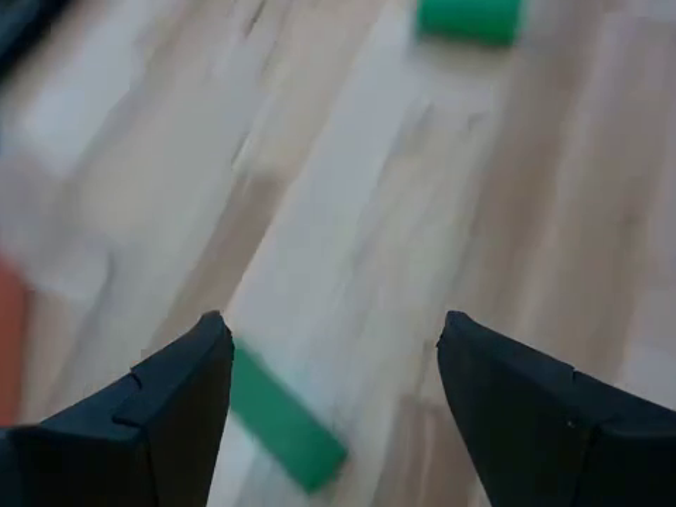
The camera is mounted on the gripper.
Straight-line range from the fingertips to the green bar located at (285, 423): 3.7 inches.
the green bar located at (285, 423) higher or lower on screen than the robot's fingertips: Lower.
